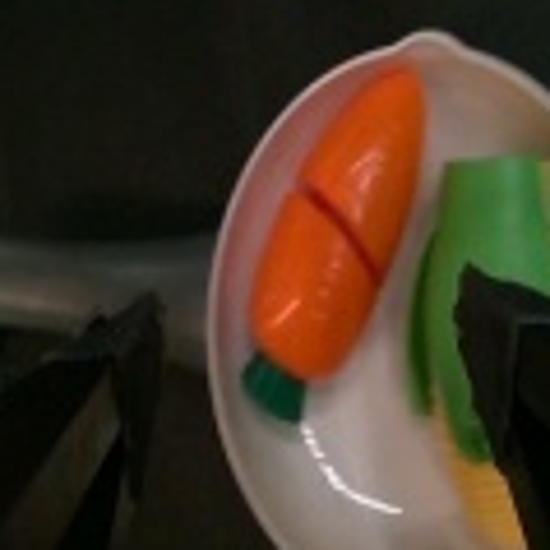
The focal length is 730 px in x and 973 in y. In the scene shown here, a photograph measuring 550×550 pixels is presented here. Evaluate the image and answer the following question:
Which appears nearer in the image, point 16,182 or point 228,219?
point 228,219

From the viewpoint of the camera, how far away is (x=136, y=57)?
0.852 feet

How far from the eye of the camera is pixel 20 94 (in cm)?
27.3

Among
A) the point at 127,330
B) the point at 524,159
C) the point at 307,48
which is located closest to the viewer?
the point at 127,330

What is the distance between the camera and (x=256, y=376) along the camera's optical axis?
8.75 inches

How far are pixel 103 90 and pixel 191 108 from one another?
0.115ft

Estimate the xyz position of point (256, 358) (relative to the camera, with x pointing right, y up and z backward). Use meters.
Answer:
(-0.006, -0.019, -0.224)

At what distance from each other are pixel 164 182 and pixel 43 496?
17.6 centimetres

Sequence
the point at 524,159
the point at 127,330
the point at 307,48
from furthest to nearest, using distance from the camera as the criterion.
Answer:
1. the point at 307,48
2. the point at 524,159
3. the point at 127,330

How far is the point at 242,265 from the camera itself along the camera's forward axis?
22.3 centimetres

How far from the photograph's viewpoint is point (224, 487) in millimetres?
254

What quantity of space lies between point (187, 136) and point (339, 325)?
7.8 centimetres

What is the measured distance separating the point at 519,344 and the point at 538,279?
7.2 centimetres

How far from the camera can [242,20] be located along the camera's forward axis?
0.248m

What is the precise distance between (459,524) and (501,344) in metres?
0.109

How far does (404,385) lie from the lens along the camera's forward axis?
9.03 inches

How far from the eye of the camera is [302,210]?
0.703 ft

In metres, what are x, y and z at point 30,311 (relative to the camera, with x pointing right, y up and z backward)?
(-0.075, -0.008, -0.223)

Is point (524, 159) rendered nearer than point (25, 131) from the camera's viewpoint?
Yes

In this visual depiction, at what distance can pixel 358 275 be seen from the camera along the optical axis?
214 mm

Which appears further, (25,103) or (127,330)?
(25,103)

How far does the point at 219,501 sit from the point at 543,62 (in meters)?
0.152

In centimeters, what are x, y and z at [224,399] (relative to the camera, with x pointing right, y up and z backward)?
(-1.5, -2.8, -21.7)
